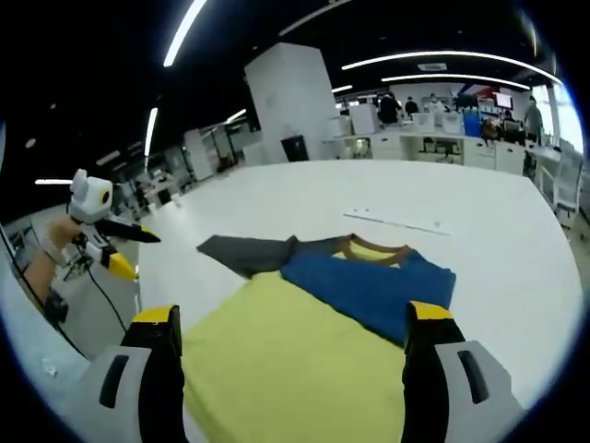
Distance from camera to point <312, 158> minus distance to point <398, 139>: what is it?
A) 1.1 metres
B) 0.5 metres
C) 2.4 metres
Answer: A
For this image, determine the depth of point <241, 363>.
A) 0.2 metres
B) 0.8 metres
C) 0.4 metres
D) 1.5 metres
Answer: A
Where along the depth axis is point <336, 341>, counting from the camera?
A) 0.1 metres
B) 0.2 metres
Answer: B
